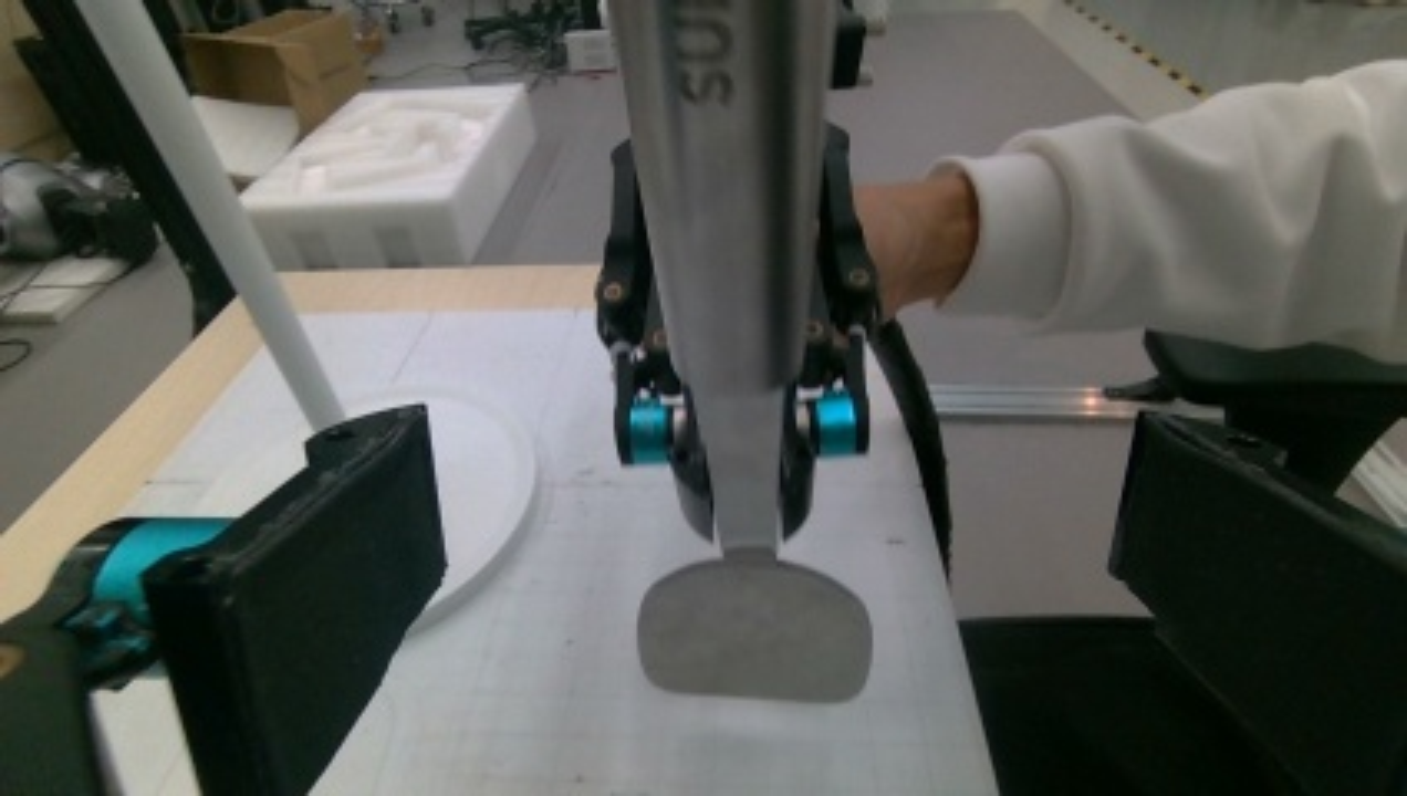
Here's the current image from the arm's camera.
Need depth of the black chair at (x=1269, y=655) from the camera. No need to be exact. about 8cm
